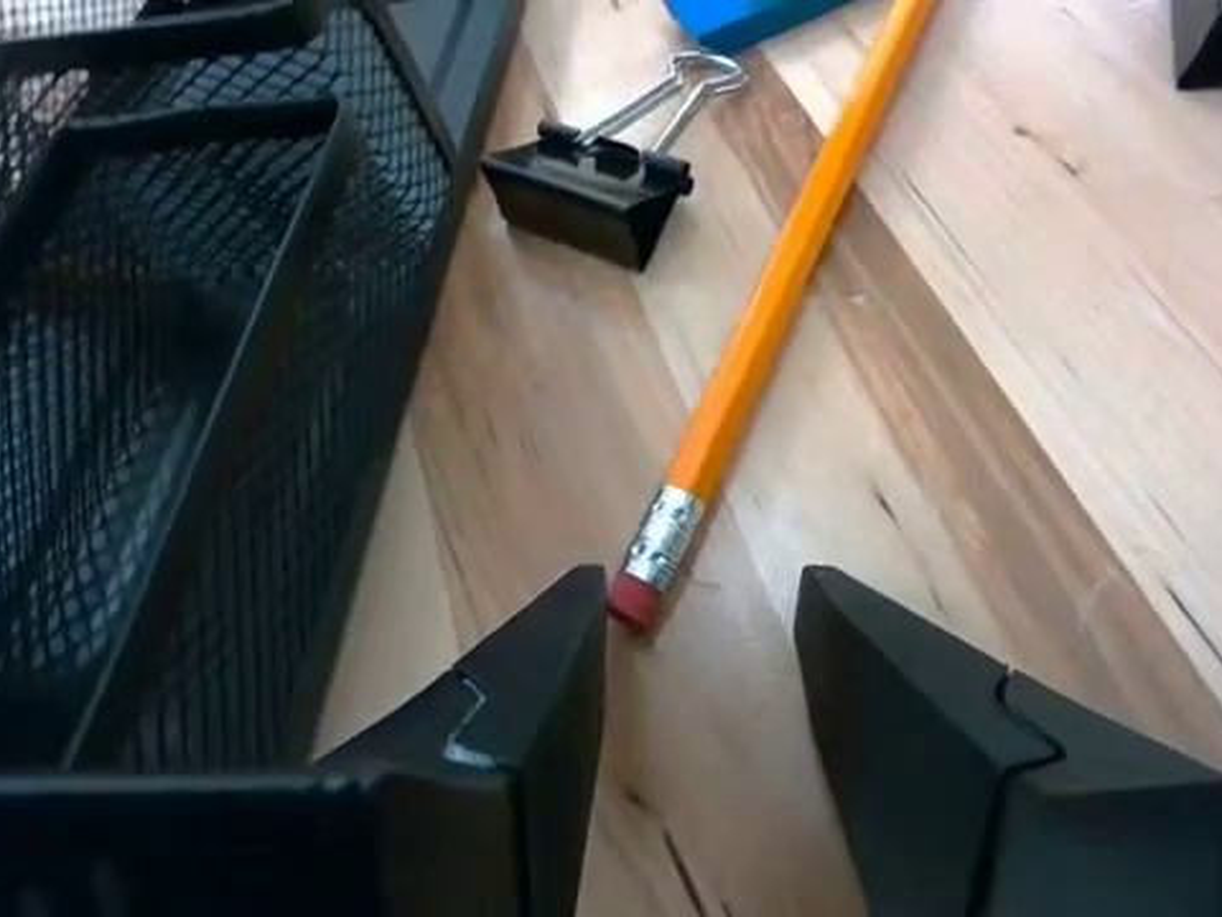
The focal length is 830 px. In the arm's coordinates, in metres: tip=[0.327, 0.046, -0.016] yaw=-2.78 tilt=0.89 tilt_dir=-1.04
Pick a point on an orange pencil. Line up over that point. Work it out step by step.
Orange pencil: pixel (665, 536)
Going straight down, the gripper lands at: (723, 617)
Offset right in the picture ≈ -0.007 m
Offset up in the picture ≈ 0.010 m
Picture right, in the arm's axes = (cos(yaw), sin(yaw)) = (cos(-2.78), sin(-2.78)) = (-0.935, -0.354)
Picture up, in the arm's axes = (-sin(yaw), cos(yaw)) = (0.354, -0.935)
Move = offset right × picture right + offset up × picture up = -0.007 × (-0.935, -0.354) + 0.010 × (0.354, -0.935) = (0.010, -0.007) m
New position = tip + move = (0.327, 0.046) + (0.010, -0.007) = (0.337, 0.039) m
Distance to move = √(0.010² + (-0.007)²) = 0.012 m
Lined up already (within 0.02 m)? 0.012 < 0.02, so yes
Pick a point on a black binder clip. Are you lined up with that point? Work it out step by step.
Black binder clip: pixel (584, 189)
Going straight down, the gripper lands at: (723, 617)
Offset right in the picture ≈ -0.018 m
Offset up in the picture ≈ 0.072 m
Picture right, in the arm's axes = (cos(yaw), sin(yaw)) = (cos(-2.78), sin(-2.78)) = (-0.935, -0.354)
Picture up, in the arm's axes = (-sin(yaw), cos(yaw)) = (0.354, -0.935)
Move = offset right × picture right + offset up × picture up = -0.018 × (-0.935, -0.354) + 0.072 × (0.354, -0.935) = (0.042, -0.061) m
New position = tip + move = (0.327, 0.046) + (0.042, -0.061) = (0.369, -0.015) m
Distance to move = √(0.042² + (-0.061)²) = 0.074 m
Lined up (within 0.02 m)? 0.074 ≥ 0.02, so no
